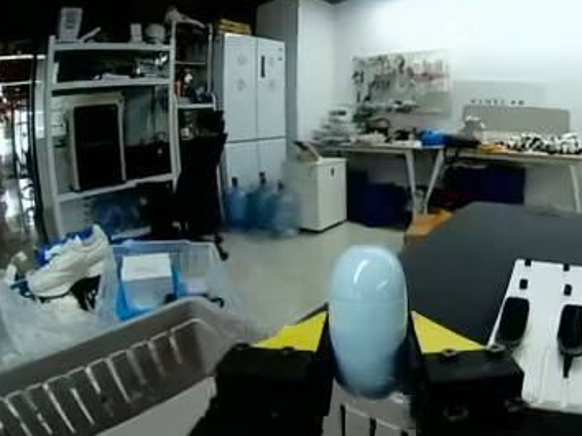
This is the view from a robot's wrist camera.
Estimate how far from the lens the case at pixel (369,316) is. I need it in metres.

0.09 m

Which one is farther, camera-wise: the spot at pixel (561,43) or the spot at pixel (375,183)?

the spot at pixel (375,183)

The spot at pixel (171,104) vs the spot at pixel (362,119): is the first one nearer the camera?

yep

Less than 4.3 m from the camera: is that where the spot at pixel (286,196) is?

yep

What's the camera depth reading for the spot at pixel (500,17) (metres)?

2.46 m

